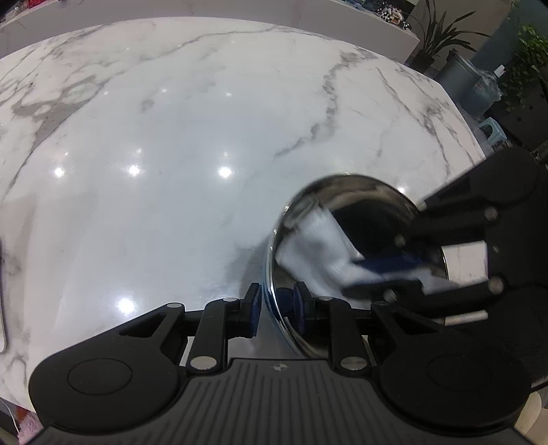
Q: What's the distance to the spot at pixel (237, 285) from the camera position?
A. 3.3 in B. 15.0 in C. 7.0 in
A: C. 7.0 in
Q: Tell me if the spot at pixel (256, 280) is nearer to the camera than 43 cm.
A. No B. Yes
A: B. Yes
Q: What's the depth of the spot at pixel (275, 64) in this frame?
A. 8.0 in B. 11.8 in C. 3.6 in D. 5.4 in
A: B. 11.8 in
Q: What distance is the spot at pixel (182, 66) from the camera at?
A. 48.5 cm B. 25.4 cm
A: B. 25.4 cm
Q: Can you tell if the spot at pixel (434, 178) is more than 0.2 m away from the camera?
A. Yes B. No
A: A. Yes
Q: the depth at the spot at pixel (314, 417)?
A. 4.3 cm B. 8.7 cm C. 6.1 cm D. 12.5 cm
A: A. 4.3 cm
